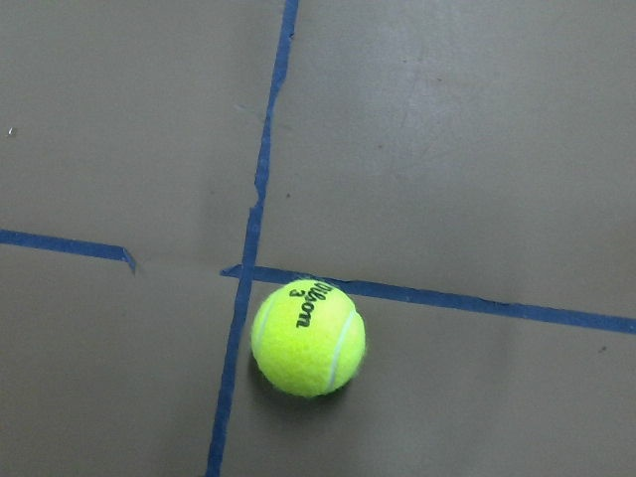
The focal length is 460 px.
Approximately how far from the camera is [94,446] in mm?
314

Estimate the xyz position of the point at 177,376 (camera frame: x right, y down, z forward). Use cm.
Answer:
(-9.8, 9.6, 31.8)

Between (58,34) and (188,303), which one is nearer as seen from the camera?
(188,303)

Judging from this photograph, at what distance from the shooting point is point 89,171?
339 mm

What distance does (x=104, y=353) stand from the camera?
1.056 feet

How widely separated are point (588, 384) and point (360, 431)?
154mm

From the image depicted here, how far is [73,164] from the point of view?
1.118 feet

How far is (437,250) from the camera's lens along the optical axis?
1.046 feet

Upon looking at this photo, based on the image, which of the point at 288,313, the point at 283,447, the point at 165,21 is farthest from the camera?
the point at 165,21

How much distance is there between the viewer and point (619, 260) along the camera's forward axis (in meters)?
0.312

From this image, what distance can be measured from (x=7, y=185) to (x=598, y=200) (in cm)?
42.7

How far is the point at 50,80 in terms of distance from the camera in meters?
0.350

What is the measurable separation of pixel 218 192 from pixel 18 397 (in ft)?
0.657

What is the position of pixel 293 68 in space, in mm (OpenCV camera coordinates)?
(-19, -126, 341)

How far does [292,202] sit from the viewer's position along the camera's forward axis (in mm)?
328

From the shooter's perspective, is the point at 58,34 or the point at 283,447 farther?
the point at 58,34

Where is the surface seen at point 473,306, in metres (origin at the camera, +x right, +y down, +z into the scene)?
(0.105, 0.047, 0.313)

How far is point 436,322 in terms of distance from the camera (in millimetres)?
313

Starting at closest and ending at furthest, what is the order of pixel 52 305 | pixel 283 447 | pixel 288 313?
1. pixel 288 313
2. pixel 283 447
3. pixel 52 305

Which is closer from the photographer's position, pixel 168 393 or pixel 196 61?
pixel 168 393

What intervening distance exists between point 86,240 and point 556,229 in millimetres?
332

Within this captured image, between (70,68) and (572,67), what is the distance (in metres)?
0.374

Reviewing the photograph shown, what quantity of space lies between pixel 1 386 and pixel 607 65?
0.489m
